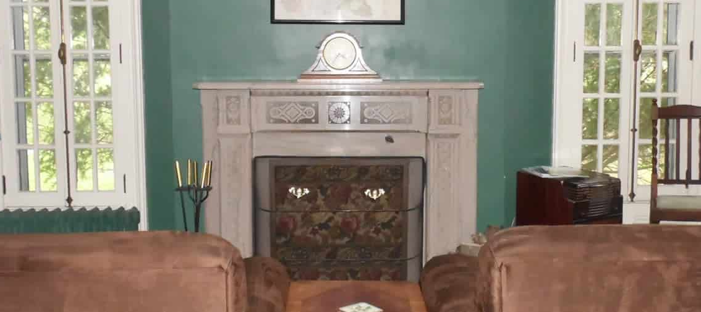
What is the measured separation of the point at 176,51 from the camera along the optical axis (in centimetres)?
467

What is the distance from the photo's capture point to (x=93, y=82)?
15.2 ft

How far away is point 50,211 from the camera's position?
470cm

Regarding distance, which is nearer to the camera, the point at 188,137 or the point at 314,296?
the point at 314,296

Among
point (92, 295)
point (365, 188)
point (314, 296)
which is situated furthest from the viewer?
point (365, 188)

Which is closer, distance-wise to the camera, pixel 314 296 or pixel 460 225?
pixel 314 296

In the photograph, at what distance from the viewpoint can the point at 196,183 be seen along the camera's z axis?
4631 mm

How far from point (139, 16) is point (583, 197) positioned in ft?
9.05

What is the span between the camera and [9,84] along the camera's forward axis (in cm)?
462

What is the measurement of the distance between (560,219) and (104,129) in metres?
2.77

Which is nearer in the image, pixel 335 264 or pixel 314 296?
pixel 314 296

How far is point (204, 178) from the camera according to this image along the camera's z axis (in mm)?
4360

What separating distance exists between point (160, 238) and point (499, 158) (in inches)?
129

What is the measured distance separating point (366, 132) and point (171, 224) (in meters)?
1.38

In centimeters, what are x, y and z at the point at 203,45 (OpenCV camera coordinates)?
(-90, -68, 467)

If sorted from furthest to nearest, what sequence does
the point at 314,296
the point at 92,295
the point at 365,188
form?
the point at 365,188
the point at 314,296
the point at 92,295

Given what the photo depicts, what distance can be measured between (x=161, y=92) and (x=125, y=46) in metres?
0.35

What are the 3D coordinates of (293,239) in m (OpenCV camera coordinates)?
(-0.33, 0.48, 4.41)

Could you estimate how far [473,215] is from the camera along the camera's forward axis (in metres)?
4.50

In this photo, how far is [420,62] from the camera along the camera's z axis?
4715mm

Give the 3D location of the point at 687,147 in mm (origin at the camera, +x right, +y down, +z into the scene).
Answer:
(1973, -48, 4478)

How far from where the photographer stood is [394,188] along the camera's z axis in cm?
442

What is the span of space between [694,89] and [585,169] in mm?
827
